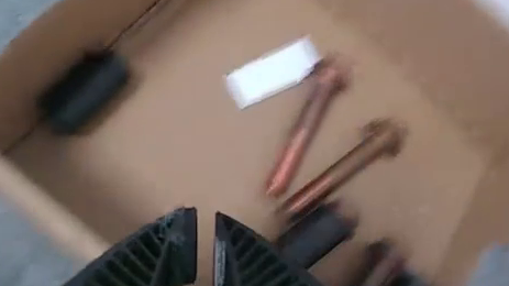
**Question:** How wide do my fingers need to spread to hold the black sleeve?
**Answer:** 2.0 centimetres

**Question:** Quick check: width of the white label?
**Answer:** 2.0 centimetres

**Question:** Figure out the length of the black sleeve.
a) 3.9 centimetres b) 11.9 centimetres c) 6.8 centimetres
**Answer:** a

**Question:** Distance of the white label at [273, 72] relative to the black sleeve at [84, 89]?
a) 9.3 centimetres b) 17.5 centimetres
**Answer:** a

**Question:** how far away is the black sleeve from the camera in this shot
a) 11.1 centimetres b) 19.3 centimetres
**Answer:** b

